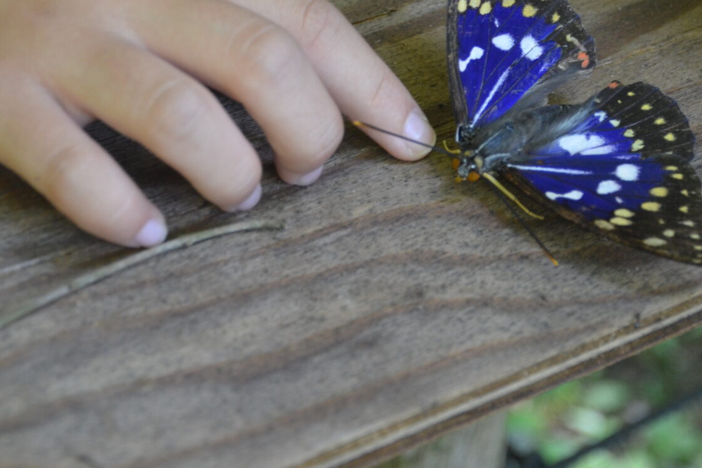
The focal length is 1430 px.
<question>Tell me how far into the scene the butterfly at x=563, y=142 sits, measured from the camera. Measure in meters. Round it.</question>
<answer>~0.32 m.</answer>
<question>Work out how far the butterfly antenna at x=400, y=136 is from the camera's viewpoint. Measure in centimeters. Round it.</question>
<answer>~31 cm.</answer>
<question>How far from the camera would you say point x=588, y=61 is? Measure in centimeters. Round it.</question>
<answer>~33 cm.</answer>
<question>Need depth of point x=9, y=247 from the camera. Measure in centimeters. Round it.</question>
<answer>~29 cm.</answer>
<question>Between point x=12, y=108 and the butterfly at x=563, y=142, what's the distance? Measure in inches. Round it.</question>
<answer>~5 in.</answer>
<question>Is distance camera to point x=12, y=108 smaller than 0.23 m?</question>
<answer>Nope.</answer>
